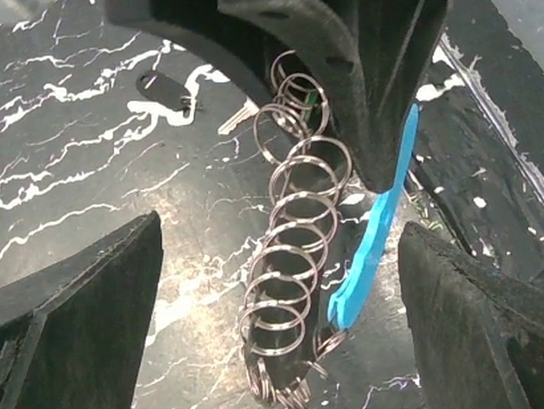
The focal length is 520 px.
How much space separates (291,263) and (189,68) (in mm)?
264

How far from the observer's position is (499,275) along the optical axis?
10.1cm

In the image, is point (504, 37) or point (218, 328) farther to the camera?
point (504, 37)

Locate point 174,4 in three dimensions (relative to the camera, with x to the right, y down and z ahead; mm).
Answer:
(-27, -54, 139)

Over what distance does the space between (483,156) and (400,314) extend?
128 mm

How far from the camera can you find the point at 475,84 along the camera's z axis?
1.231 ft

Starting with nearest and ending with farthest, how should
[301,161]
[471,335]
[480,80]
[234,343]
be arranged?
[471,335] → [301,161] → [234,343] → [480,80]

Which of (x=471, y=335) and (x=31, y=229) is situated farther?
(x=31, y=229)

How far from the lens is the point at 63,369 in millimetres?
87

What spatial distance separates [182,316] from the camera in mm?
354

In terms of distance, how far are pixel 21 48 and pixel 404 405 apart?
391mm

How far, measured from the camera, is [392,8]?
0.166m

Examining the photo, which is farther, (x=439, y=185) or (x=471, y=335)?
(x=439, y=185)

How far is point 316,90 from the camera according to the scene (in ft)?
0.559

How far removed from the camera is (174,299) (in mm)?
357

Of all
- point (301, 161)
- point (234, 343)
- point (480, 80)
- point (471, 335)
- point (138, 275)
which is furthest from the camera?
point (480, 80)

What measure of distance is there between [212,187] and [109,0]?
0.782ft

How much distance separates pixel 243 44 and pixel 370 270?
139 mm

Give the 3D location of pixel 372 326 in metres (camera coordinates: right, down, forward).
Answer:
(0.065, 0.078, 0.343)

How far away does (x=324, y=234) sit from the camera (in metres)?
0.178

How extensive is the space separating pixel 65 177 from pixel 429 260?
0.330 metres

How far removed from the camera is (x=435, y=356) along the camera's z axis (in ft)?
0.366

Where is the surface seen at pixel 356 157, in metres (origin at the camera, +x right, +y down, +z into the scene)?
(0.030, -0.017, 0.185)
